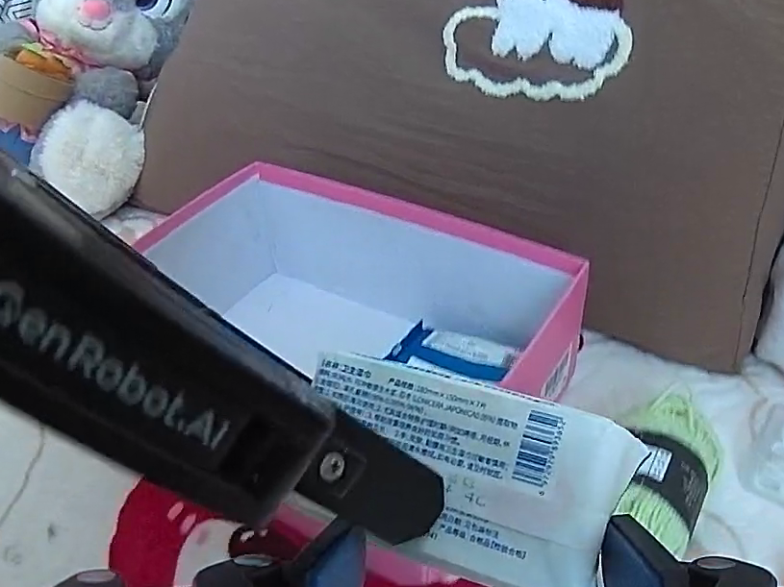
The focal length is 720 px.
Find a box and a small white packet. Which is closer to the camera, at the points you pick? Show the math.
Box: pixel (305, 262), depth ≈ 58.6 cm
Small white packet: pixel (535, 475), depth ≈ 13.9 cm
Compare the depths: 13.9 < 58.6
Closer to the camera: small white packet
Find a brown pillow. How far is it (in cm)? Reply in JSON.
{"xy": [338, 36], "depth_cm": 55.7}
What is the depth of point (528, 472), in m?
0.139
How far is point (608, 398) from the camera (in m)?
0.517
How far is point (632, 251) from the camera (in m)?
0.500
